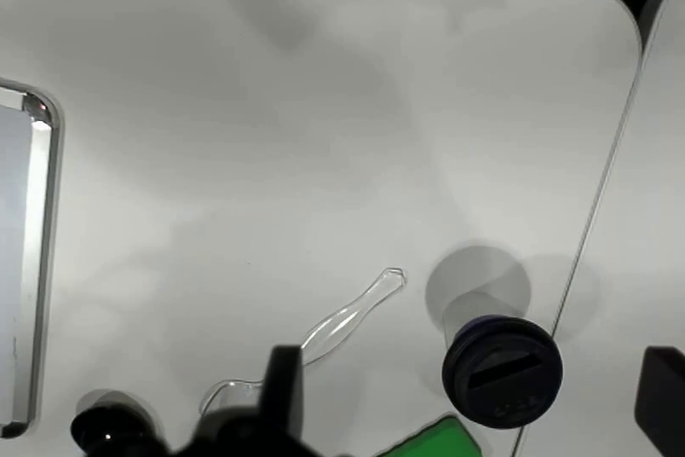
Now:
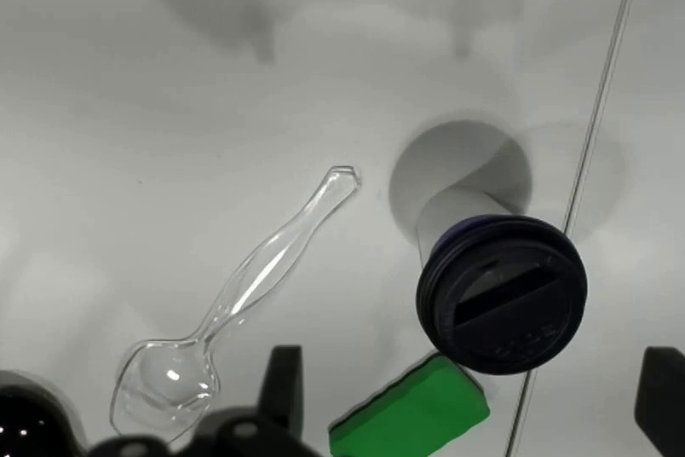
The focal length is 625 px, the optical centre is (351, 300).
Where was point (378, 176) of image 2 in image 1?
[419, 278]
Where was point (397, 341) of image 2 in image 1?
[419, 402]
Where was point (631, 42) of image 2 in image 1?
[607, 205]
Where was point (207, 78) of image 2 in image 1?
[309, 198]
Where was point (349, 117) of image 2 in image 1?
[404, 235]
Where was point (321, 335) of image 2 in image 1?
[361, 391]
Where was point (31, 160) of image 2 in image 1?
[175, 240]
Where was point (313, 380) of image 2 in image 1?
[350, 427]
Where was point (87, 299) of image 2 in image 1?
[192, 344]
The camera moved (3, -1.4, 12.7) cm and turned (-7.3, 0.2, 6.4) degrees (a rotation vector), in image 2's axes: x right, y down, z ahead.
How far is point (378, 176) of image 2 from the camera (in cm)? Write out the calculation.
In image 1: (419, 278)
Lens distortion: small
Corrected for the turn = (419, 278) rotated by (7.3, -0.2, -6.4) degrees = (410, 190)
Parallax in x = 410 − 378 = 32 px
Pixels from centre = 410 − 351 = 59 px
Depth = (focal length × move right − pixels from centre × move ahead) / parallax = (625 × 3 − 59 × 12.7) / 32 = (1875 − 749.3) / 32 = 1125.7 / 32 = 35.2 cm
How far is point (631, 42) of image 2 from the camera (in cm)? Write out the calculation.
In image 1: (607, 205)
Lens distortion: small
Corrected for the turn = (607, 205) rotated by (7.3, -0.2, -6.4) degrees = (595, 93)
Parallax in y = 93 − 42 = 51 px
Pixels from centre = 93 − 300 = -207 px
Depth = (focal length × move down − pixels from centre × move ahead) / parallax = (625 × (-1.4) − (-207) × 12.7) / 51 = (-875 − (-2628.9)) / 51 = 1753.9 / 51 = 34.4 cm
